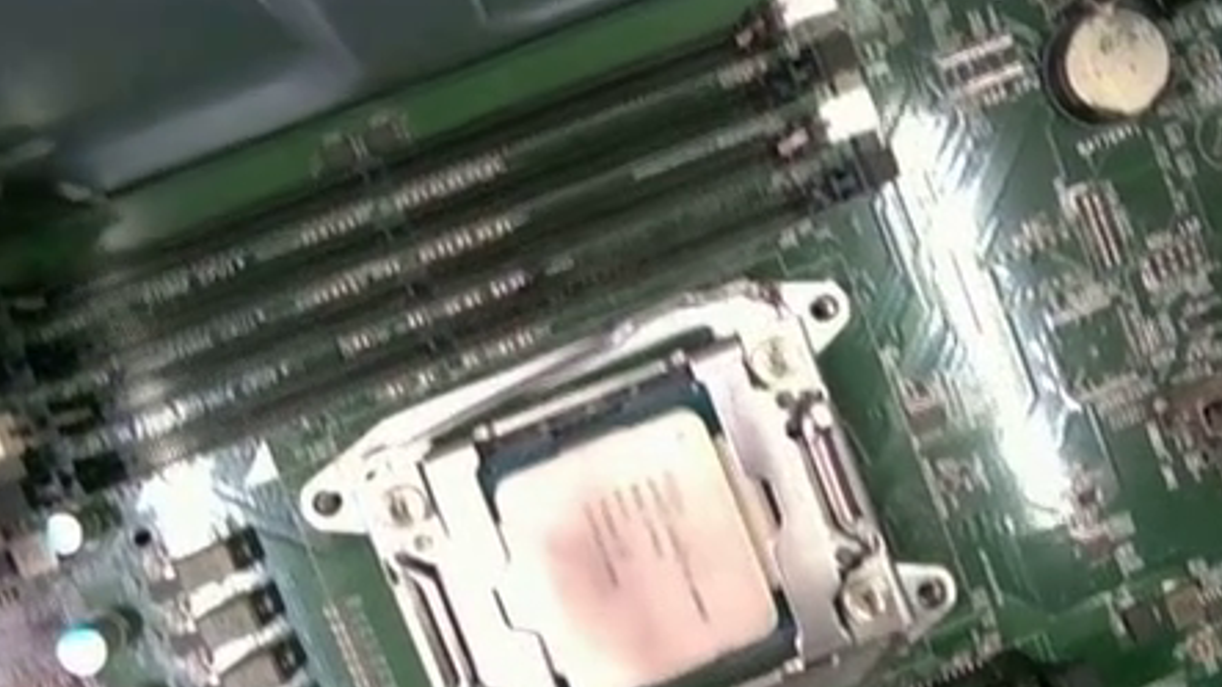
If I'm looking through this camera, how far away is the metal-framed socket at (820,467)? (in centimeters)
About 19.4 cm.

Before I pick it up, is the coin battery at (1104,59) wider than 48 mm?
nope

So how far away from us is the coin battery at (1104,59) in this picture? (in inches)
I'd estimate 7.8 in.

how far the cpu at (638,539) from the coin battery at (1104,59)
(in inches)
approx 4.7 in

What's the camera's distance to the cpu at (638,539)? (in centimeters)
Its depth is about 18.8 cm.

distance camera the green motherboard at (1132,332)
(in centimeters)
The camera is 20.5 cm from the green motherboard at (1132,332).

